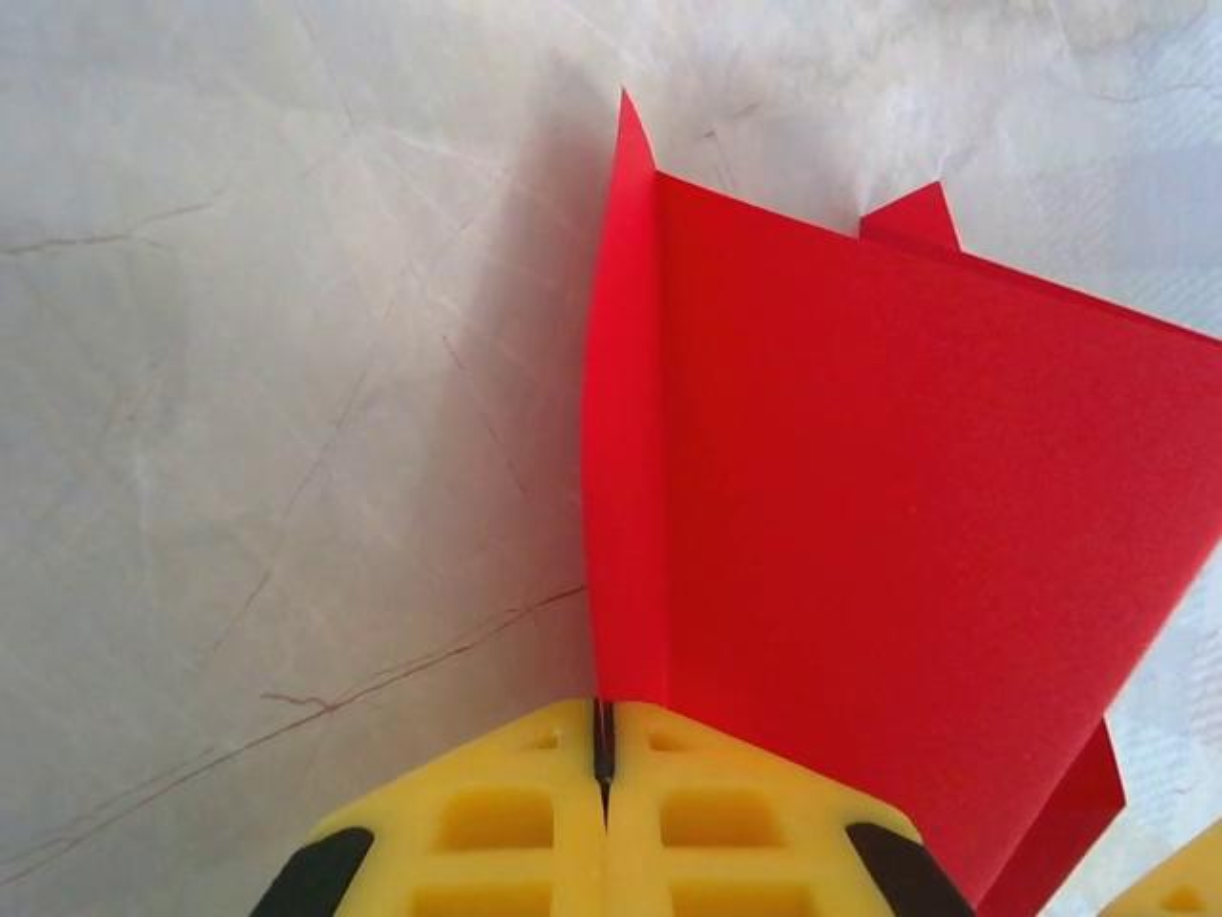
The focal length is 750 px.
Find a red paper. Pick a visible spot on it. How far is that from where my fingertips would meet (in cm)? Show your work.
Where the fingertips would meet: at (606, 744), depth ~ 9.3 cm
Red paper: at (936, 514), depth ~ 9.9 cm
Ahead = object depth - fingertip depth = 9.9 - 9.3 = 0.6 cm
Right of the fingertips ~ 4.4 cm
Down from the fingertips ~ -2.8 cm
Total distance = sqrt(ahead**2 + right**2 + down**2) = sqrt(0.6**2 + 4.4**2 + (-2.8)**2) = 5.2 cm
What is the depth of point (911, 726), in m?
0.103
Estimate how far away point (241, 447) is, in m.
0.076
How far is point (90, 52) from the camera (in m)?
0.065
